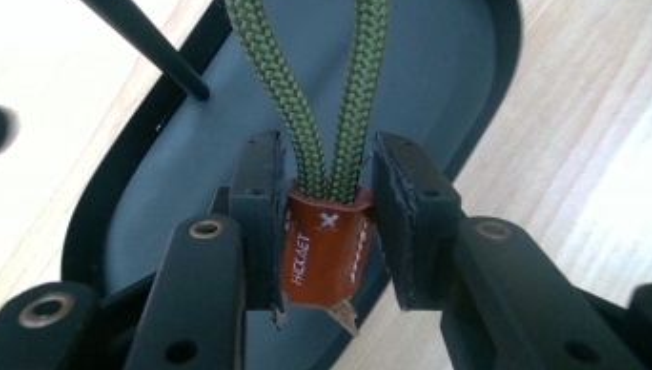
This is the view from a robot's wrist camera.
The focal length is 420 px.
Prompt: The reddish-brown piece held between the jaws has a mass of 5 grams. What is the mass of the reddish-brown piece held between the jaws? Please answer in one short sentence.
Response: Its mass is 5 grams.

Prompt: Assess if the tray near (458, 50) is at a larger distance from the camera than the brown leather tag near (323, 248). (Y/N)
Response: Y

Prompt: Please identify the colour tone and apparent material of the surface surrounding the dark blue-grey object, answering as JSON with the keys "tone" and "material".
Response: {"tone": "light", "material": "wood"}

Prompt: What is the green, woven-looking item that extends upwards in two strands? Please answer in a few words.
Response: A braided cord

Prompt: How far into the scene is the surface at (380, 283), counting from the camera? In meters, please.
Response: Approximately 0.226 meters

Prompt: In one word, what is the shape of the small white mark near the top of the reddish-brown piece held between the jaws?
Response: Cross

Prompt: How far from the camera would you say the surface at (155, 134) is? In meters, please.
Response: Approximately 0.233 meters

